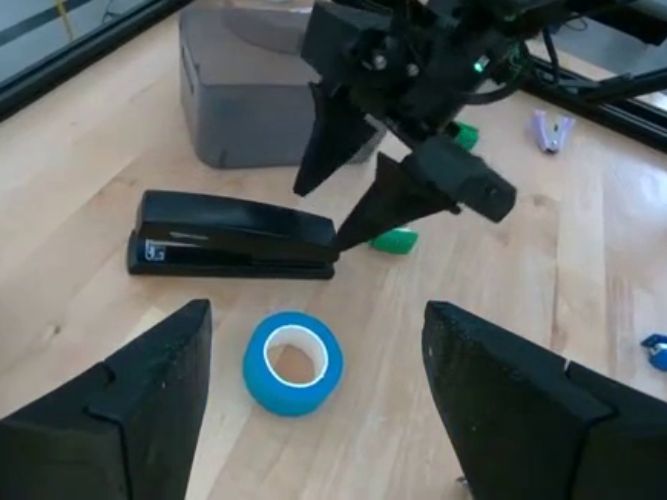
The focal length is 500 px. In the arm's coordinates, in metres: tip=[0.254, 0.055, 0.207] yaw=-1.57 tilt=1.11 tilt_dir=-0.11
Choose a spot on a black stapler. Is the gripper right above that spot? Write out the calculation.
Black stapler: pixel (235, 236)
Spot straight below the gripper: below the picture
Offset right in the picture ≈ 0.004 m
Offset up in the picture ≈ 0.169 m
Picture right, in the arm's axes = (cos(yaw), sin(yaw)) = (cos(-1.57), sin(-1.57)) = (0.001, -1.000)
Picture up, in the arm's axes = (-sin(yaw), cos(yaw)) = (1.000, 0.001)
Move = offset right × picture right + offset up × picture up = 0.004 × (0.001, -1.000) + 0.169 × (1.000, 0.001) = (0.169, -0.004) m
New position = tip + move = (0.254, 0.055) + (0.169, -0.004) = (0.423, 0.051) m
Length of the move = √(0.169² + (-0.004)²) = 0.169 m
Lined up (within 0.02 m)? 0.169 ≥ 0.02, so no
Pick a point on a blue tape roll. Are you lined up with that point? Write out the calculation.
Blue tape roll: pixel (293, 362)
Spot straight below the gripper: below the picture
Offset right in the picture ≈ 0.055 m
Offset up in the picture ≈ 0.103 m
Picture right, in the arm's axes = (cos(yaw), sin(yaw)) = (cos(-1.57), sin(-1.57)) = (0.001, -1.000)
Picture up, in the arm's axes = (-sin(yaw), cos(yaw)) = (1.000, 0.001)
Move = offset right × picture right + offset up × picture up = 0.055 × (0.001, -1.000) + 0.103 × (1.000, 0.001) = (0.103, -0.055) m
New position = tip + move = (0.254, 0.055) + (0.103, -0.055) = (0.357, 0.000) m
Length of the move = √(0.103² + (-0.055)²) = 0.117 m
Lined up (within 0.02 m)? 0.117 ≥ 0.02, so no
